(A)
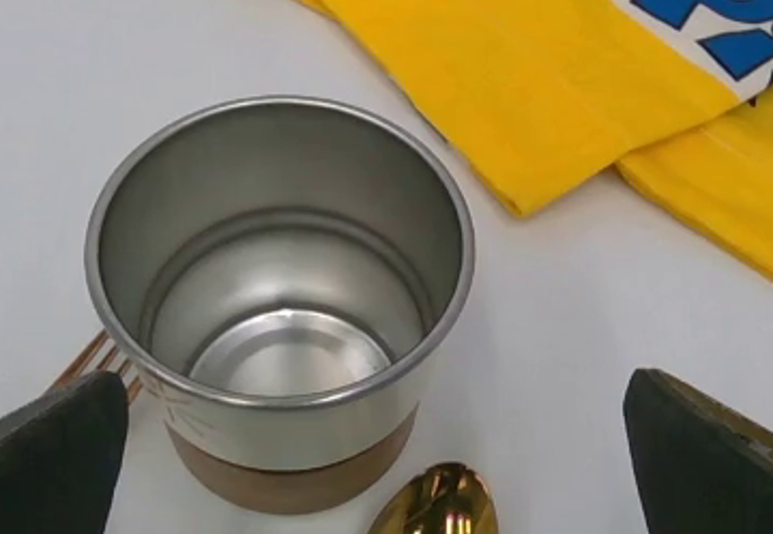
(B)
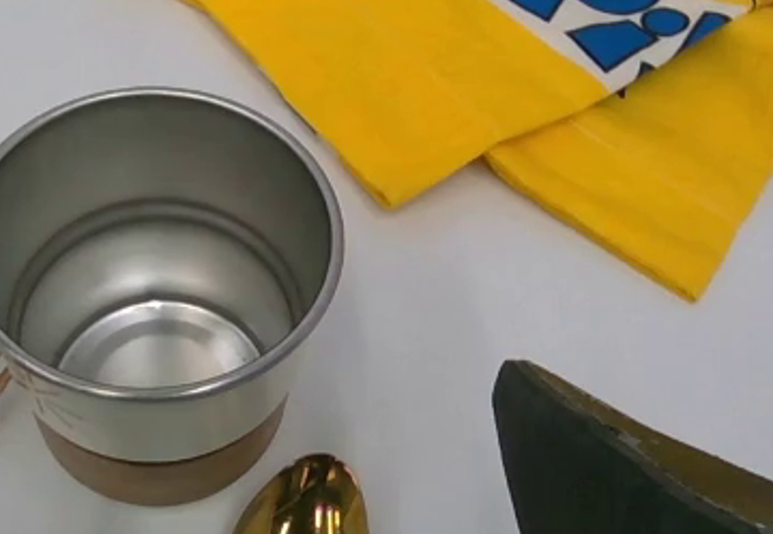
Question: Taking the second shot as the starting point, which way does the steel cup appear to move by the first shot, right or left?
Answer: right

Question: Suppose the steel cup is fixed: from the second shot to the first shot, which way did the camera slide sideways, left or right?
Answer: left

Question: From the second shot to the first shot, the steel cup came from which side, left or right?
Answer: left

